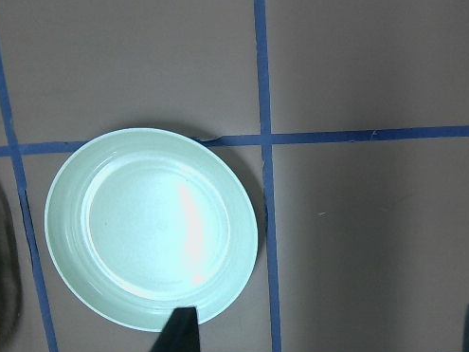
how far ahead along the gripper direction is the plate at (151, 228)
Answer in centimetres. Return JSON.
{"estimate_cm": 26.4}

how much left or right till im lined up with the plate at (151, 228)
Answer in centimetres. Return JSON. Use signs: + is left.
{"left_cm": 16.0}

